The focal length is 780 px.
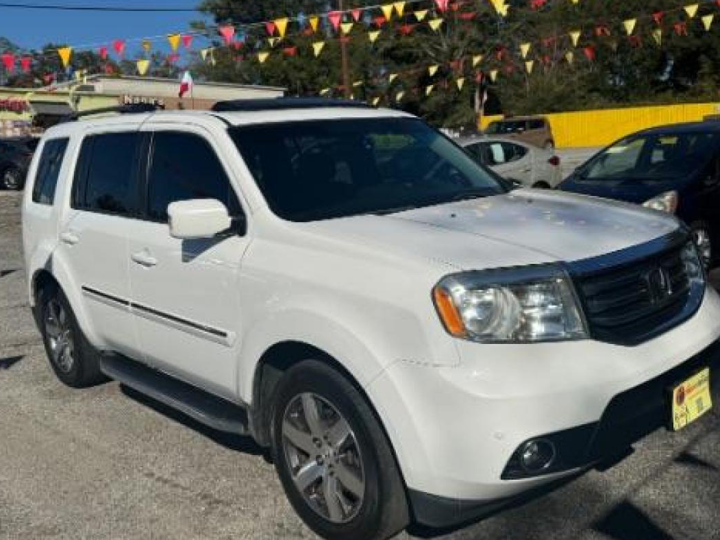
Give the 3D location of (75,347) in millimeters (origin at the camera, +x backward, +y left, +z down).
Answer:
(-5062, 1859, 508)

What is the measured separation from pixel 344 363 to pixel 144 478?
5.30 ft

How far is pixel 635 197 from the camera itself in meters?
7.22

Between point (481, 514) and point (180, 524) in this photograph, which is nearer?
point (481, 514)

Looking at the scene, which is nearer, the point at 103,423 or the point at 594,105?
the point at 103,423

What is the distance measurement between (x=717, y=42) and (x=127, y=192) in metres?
47.5

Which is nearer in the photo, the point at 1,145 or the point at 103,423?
the point at 103,423

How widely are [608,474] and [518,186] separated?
1633 millimetres

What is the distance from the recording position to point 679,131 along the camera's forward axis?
820 cm

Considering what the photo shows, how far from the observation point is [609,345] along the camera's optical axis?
282 cm

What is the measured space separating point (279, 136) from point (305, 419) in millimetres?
1441

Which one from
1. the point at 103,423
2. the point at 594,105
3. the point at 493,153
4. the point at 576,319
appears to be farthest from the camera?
the point at 594,105

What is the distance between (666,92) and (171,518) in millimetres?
50950

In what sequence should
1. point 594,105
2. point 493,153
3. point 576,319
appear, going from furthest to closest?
1. point 594,105
2. point 493,153
3. point 576,319

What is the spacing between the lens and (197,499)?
3.67 meters

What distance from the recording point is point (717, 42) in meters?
44.6

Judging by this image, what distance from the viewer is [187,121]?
3959 millimetres

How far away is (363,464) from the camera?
115 inches

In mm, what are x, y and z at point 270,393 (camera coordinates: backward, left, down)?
(-3377, 390, 534)

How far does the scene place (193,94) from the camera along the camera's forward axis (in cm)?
4357

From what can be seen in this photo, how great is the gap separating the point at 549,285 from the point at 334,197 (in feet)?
4.05

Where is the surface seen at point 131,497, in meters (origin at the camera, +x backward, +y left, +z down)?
(-3.73, 1.10, 1.09)

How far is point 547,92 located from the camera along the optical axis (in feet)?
149
